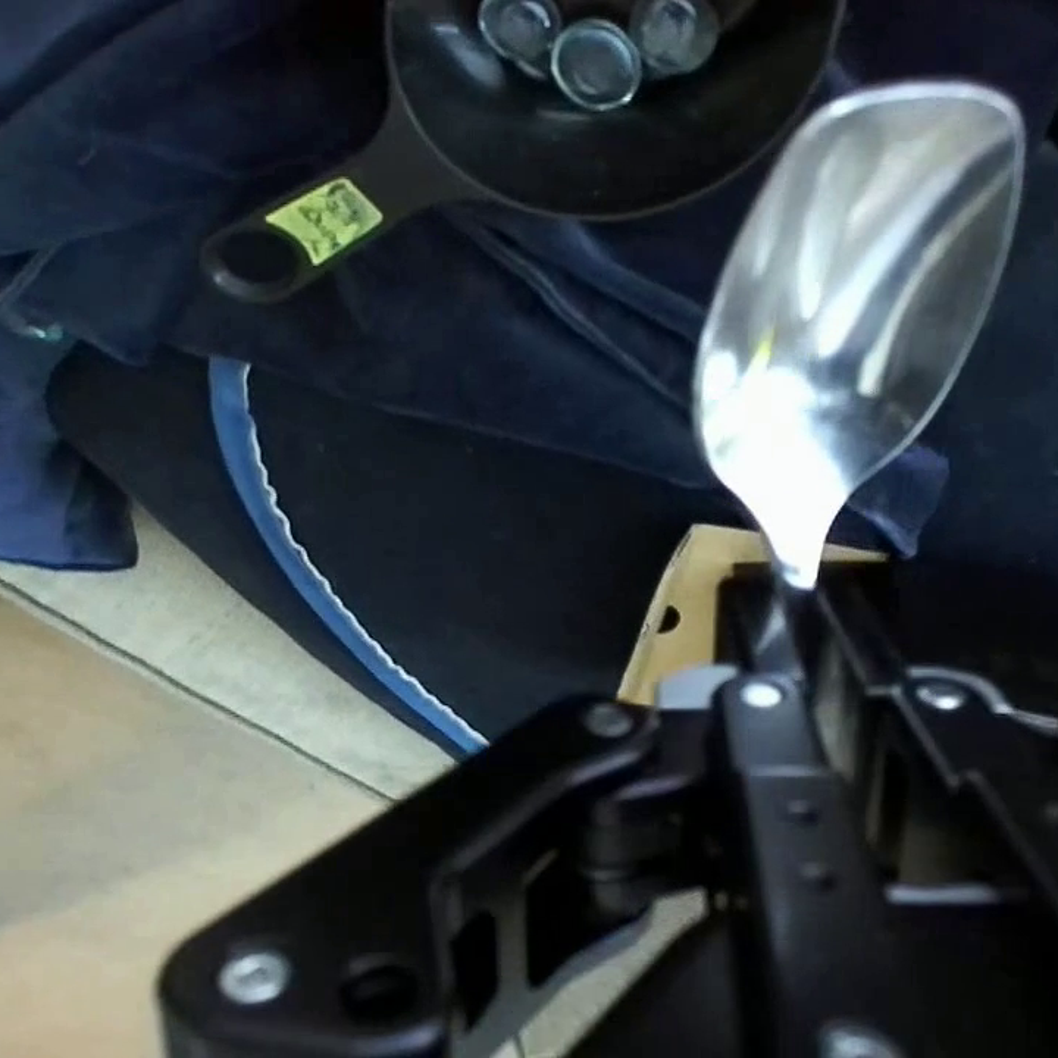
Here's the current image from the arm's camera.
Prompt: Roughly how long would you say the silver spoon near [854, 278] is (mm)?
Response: 64

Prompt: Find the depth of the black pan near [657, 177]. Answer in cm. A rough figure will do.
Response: 24

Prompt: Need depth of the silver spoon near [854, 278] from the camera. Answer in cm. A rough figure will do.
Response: 15

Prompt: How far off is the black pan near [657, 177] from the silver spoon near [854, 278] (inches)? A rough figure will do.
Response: 4

